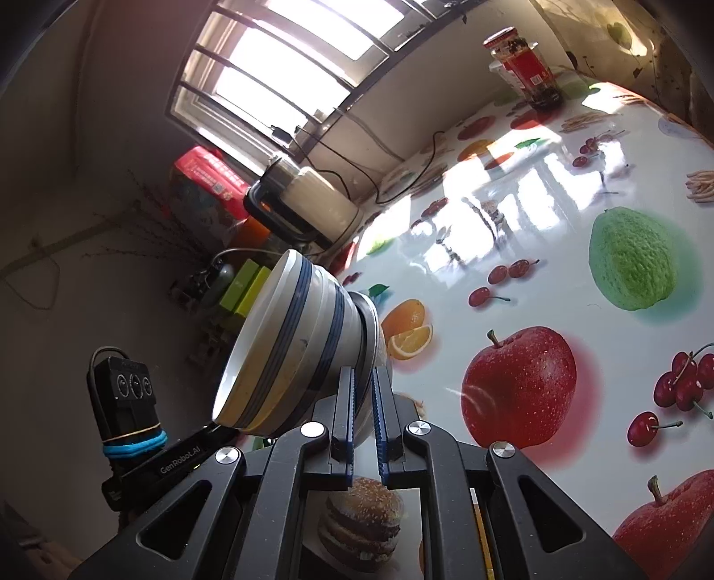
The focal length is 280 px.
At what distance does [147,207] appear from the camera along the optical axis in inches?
35.71

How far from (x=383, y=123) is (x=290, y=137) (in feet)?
0.948

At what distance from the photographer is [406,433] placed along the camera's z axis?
7.7cm

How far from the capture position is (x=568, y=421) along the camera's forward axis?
0.106 meters

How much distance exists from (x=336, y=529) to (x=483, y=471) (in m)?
0.190

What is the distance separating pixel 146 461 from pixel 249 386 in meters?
0.112

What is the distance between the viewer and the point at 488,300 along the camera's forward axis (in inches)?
8.08

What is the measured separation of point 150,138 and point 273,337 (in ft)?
3.734

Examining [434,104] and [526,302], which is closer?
[526,302]

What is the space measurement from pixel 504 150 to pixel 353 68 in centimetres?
51.1

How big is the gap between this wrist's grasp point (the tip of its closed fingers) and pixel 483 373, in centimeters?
9.9

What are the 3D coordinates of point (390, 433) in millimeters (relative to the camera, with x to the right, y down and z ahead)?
(10, 40, 77)

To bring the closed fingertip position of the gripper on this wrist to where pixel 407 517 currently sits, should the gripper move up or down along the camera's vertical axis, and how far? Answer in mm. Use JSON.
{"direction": "down", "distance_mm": 110}

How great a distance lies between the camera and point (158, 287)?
3.334 ft

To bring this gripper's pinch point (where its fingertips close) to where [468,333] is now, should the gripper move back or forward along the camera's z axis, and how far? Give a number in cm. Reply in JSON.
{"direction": "forward", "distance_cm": 7.5}

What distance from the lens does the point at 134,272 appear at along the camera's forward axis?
912mm

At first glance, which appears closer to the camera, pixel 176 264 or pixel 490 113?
pixel 490 113

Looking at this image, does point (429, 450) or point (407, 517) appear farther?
point (407, 517)

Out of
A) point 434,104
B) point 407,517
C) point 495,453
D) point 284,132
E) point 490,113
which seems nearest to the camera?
point 495,453

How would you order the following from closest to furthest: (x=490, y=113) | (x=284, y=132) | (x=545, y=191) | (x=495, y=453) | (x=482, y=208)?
(x=495, y=453), (x=545, y=191), (x=482, y=208), (x=490, y=113), (x=284, y=132)

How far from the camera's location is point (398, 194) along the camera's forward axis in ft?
1.665

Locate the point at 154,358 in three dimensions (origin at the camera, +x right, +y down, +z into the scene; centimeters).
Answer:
(-86.5, 23.5, 92.2)

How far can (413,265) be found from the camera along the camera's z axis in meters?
0.326

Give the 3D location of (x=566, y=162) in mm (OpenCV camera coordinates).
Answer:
(218, -146, 193)

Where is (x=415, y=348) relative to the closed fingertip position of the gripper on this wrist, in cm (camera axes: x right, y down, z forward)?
(5.2, 0.5, 11.4)

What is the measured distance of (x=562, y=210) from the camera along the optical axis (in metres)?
0.179

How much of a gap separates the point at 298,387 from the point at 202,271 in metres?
0.751
